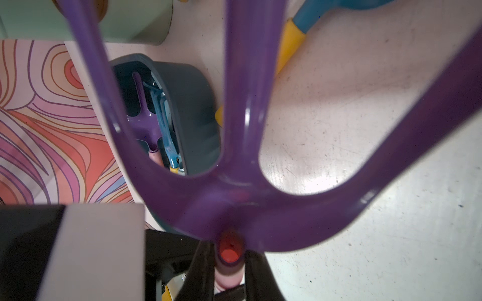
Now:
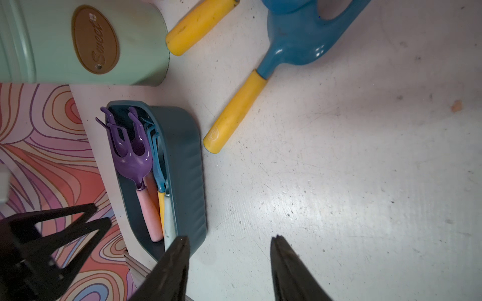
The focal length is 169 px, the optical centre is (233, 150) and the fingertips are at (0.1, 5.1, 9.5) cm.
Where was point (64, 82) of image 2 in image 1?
[54, 39]
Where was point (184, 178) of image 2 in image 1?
[196, 152]
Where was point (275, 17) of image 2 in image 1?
out of view
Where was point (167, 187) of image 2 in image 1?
[180, 161]
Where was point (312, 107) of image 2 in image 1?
[368, 75]
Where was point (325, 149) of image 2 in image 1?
[375, 133]
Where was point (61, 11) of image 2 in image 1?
out of view
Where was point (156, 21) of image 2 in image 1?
out of view
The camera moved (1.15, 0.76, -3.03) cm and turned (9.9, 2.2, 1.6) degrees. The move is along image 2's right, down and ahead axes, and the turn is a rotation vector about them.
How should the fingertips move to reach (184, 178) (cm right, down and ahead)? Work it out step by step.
Same point in image 1: (196, 152)
Lens distortion: small, but non-square pixels can throw off triangulation
Depth ≈ 21.6 cm
Right of the camera ≈ -6.3 cm
Down from the camera ≈ 3.4 cm
Offset = (right, down, depth) − fingertips = (-6.3, 3.4, 21.6) − (0.1, 5.1, 9.5) = (-6.4, -1.7, 12.1) cm
If I closed now, would that point be between the fingertips? no
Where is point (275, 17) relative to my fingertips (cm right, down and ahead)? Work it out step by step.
Same point in image 1: out of view, so can't triangulate
Depth ≈ 13.3 cm
Right of the camera ≈ 3.3 cm
Down from the camera ≈ -9.7 cm
Offset = (right, down, depth) − fingertips = (3.3, -9.7, 13.3) − (0.1, 5.1, 9.5) = (3.2, -14.8, 3.8) cm
If I closed now, would that point be between the fingertips? no
